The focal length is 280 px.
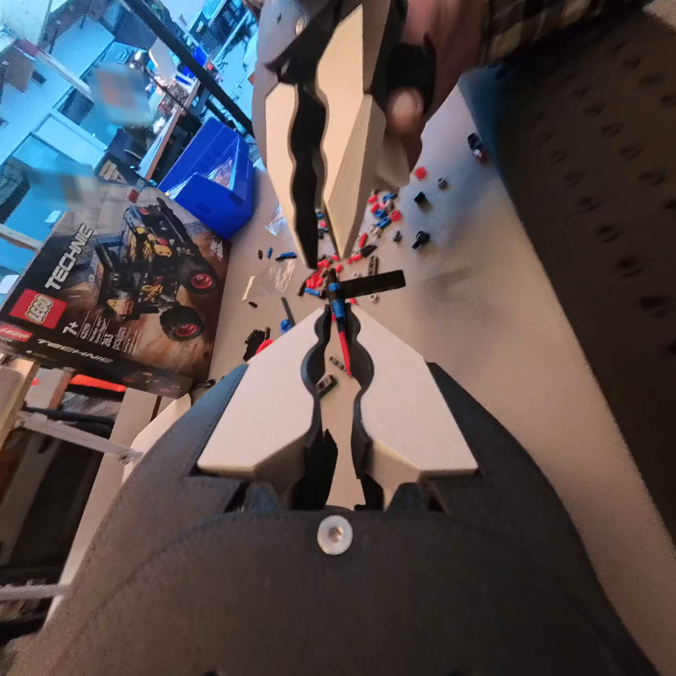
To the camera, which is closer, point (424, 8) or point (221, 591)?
point (221, 591)

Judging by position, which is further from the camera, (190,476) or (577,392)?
(577,392)

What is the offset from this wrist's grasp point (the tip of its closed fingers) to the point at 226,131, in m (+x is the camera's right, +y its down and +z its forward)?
(-0.211, -0.377, 0.387)

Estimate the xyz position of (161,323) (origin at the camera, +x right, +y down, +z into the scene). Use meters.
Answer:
(-0.213, -0.018, 0.342)

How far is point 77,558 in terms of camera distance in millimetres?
409

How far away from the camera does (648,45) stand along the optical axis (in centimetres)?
16.0

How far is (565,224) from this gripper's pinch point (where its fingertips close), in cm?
13.1

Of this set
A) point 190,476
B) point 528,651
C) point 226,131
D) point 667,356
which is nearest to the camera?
point 528,651

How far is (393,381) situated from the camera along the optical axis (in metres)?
0.087

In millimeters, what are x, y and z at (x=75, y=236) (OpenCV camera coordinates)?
(-273, -105, 295)

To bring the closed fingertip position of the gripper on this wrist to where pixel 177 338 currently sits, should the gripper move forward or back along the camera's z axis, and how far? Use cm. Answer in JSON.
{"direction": "forward", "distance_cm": 20.2}

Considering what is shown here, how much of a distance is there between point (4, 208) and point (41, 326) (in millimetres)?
7393

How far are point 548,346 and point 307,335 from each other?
0.132 metres

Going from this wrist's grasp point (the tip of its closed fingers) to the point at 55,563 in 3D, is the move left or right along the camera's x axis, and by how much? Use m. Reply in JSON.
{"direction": "left", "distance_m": 0.966}

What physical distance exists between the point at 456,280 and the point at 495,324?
1.77 inches

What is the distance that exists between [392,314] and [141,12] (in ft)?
5.012

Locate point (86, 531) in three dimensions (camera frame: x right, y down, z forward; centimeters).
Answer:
(-37.7, 29.0, 42.4)

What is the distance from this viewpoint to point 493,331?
6.80 inches

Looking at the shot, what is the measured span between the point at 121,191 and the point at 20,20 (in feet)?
24.372

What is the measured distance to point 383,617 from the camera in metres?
0.041

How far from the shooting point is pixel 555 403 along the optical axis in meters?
0.141

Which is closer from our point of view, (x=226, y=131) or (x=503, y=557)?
(x=503, y=557)

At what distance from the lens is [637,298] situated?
123 millimetres

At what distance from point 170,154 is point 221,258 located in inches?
95.68

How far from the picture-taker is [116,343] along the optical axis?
29.6 cm

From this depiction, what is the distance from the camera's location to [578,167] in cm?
15.8

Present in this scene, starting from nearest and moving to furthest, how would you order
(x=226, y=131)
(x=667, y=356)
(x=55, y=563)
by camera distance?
1. (x=667, y=356)
2. (x=226, y=131)
3. (x=55, y=563)
